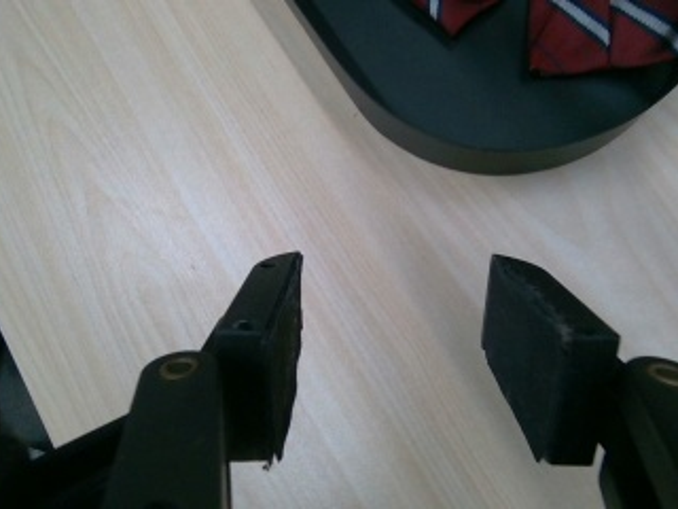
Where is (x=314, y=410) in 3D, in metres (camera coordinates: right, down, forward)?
(-0.010, 0.064, 0.190)

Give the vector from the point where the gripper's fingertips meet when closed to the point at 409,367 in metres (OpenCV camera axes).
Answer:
(0.018, 0.040, 0.075)

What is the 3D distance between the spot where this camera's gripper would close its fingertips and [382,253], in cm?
8.4

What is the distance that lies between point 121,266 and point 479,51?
186 millimetres

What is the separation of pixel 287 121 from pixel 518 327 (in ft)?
0.511

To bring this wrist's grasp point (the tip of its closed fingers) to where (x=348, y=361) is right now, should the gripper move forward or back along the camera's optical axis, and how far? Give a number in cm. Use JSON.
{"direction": "forward", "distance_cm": 7.9}

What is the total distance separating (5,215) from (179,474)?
227 millimetres

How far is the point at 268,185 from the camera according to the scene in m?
0.206

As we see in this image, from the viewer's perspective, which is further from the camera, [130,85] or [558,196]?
[130,85]

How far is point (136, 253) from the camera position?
21.0cm

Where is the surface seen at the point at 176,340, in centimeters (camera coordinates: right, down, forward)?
(-7.0, 3.7, 20.2)

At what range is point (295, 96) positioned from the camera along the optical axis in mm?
211

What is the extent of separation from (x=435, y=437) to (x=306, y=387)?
56mm

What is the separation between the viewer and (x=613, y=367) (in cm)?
6.8

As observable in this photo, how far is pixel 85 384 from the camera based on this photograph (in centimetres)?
20.6

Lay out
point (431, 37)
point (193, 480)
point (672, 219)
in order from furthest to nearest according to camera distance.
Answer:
point (431, 37) → point (672, 219) → point (193, 480)

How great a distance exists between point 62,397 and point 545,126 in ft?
0.790

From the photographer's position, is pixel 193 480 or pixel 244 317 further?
pixel 244 317

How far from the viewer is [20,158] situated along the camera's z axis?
0.227 meters

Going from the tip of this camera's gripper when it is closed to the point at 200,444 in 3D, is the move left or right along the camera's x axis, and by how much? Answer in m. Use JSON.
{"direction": "left", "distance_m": 0.028}

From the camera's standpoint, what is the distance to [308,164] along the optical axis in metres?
0.205

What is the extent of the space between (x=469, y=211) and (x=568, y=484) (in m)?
0.113

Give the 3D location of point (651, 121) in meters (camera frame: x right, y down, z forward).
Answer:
(0.130, -0.055, 0.187)

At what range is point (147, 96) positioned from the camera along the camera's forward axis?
8.71 inches

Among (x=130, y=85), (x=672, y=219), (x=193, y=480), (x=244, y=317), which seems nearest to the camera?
(x=193, y=480)

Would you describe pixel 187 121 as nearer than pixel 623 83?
No

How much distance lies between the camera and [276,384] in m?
0.077
